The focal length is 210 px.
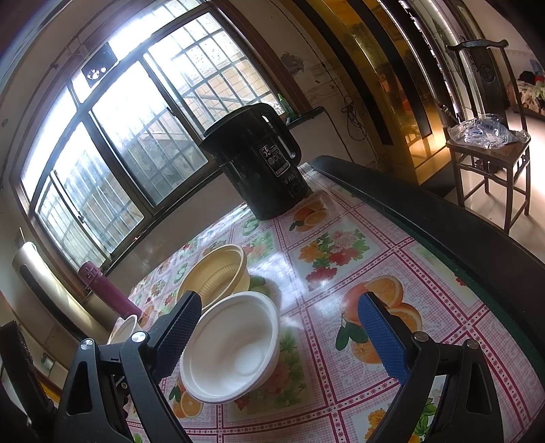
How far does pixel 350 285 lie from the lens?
209 millimetres

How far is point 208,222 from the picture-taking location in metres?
1.279

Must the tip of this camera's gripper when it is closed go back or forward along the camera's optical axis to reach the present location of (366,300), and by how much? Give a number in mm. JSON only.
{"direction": "back", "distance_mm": 29}

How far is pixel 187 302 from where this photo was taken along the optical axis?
0.098m

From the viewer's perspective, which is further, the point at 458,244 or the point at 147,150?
the point at 147,150

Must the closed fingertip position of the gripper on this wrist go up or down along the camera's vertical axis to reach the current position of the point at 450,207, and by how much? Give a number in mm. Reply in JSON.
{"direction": "up", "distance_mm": 69}

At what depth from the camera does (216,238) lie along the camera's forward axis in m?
0.572

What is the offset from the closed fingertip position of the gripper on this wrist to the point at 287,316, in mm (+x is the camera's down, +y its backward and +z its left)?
(56, -98, -10)

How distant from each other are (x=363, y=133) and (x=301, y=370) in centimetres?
143.7

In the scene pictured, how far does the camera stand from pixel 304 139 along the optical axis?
119.3 cm

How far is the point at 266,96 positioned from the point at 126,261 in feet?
5.274

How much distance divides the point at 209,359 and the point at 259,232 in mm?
283

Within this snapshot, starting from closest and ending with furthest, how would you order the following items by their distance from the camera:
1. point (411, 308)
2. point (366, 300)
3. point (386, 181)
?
1. point (366, 300)
2. point (411, 308)
3. point (386, 181)

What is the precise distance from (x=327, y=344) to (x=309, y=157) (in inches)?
48.38

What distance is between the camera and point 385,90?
0.819 metres

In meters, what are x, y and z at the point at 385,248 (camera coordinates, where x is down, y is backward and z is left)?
(0.016, -0.216, -0.121)

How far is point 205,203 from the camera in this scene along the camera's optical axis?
123.1cm

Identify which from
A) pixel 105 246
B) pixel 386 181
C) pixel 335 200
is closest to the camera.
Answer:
pixel 386 181

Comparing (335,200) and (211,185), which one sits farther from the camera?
(211,185)

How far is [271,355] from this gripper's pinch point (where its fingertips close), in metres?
0.061

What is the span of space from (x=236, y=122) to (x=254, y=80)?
121.3 centimetres

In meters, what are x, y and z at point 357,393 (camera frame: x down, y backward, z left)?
(0.121, -0.118, -0.061)

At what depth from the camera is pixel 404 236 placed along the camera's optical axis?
21.0 centimetres

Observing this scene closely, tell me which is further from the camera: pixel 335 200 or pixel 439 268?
pixel 335 200

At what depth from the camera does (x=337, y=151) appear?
1.256m

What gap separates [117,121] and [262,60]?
45.37 inches

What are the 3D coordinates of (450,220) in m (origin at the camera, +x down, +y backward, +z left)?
(-0.016, -0.175, -0.192)
